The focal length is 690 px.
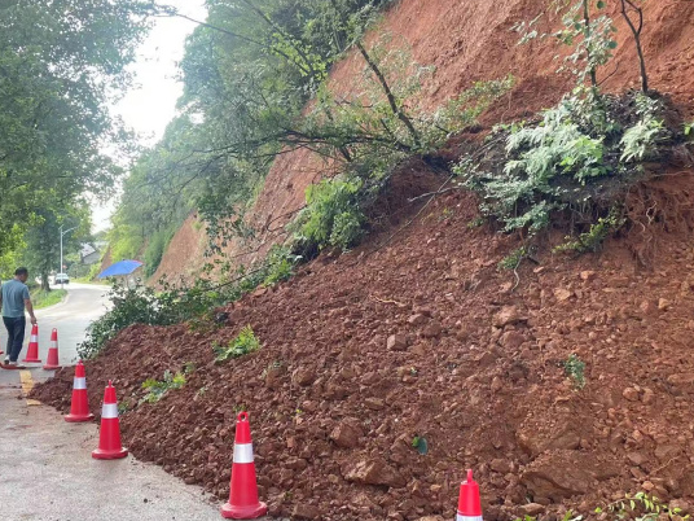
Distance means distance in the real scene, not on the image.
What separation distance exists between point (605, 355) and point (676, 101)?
3285 millimetres

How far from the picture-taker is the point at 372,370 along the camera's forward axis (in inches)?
214

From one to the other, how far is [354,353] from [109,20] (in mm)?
11361

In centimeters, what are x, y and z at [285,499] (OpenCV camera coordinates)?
(-38, 145, 428)

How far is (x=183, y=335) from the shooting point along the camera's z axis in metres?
8.24

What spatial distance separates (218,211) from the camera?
383 inches

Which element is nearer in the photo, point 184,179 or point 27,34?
point 184,179

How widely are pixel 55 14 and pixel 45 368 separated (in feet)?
30.9

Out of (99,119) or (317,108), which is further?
(99,119)

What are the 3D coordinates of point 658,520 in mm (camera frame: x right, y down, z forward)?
(1665, 1385, 3825)

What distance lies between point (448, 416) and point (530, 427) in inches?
20.6

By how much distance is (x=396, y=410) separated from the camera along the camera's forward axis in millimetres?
4876

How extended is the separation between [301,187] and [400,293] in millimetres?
8704

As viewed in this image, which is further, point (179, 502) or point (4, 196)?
point (4, 196)

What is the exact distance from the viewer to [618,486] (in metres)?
4.08

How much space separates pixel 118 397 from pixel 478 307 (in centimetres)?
378

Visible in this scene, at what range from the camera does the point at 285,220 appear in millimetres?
13351

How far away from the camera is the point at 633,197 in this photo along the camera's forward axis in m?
6.07

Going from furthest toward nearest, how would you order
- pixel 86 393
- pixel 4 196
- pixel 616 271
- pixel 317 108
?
pixel 4 196 → pixel 317 108 → pixel 86 393 → pixel 616 271

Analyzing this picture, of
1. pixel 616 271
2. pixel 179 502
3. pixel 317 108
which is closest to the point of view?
pixel 179 502

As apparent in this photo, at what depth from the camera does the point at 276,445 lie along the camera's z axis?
487 cm

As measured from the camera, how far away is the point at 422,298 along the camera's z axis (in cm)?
651

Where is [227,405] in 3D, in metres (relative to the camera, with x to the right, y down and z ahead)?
(-0.99, 1.18, 5.72)
